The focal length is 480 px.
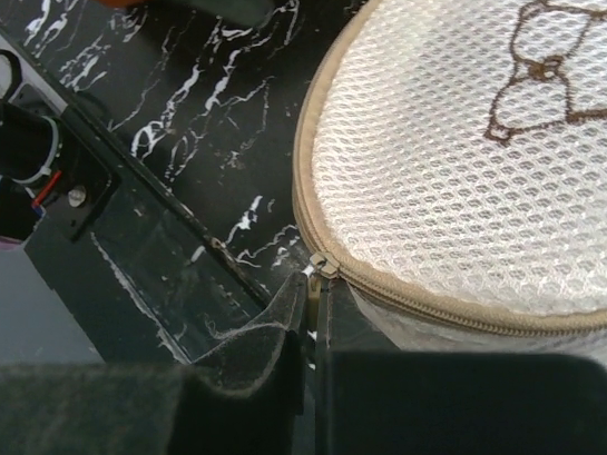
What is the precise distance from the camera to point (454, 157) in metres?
0.14

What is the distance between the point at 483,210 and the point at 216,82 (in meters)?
0.30

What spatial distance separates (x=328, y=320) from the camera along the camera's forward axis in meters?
0.10

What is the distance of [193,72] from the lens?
1.314 ft

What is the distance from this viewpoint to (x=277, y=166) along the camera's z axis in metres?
0.34

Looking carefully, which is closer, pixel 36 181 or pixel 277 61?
pixel 277 61

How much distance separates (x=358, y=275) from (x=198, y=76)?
1.034ft

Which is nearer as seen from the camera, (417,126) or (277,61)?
(417,126)

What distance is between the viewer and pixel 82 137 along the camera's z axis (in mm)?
451

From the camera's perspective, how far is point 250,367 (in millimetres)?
75

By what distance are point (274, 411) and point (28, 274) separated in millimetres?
451

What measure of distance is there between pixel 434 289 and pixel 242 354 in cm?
5.8

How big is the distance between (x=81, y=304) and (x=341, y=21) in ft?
0.97

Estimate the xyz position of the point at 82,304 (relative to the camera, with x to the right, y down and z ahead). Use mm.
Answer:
(-176, 62, 400)

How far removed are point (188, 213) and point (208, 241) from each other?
3.2 cm

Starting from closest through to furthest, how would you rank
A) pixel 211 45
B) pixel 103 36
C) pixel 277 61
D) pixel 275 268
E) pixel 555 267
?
1. pixel 555 267
2. pixel 275 268
3. pixel 277 61
4. pixel 211 45
5. pixel 103 36

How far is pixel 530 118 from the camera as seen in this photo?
13.2 centimetres

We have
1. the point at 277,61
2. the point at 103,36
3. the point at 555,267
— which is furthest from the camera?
the point at 103,36

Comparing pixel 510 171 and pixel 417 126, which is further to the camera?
pixel 417 126

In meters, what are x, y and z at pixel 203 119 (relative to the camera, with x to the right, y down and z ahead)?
(-0.077, -0.084, 0.382)

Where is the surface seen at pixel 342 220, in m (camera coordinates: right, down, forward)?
(0.012, -0.002, 0.140)

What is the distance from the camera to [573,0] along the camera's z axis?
14.0 cm

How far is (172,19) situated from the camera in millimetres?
431
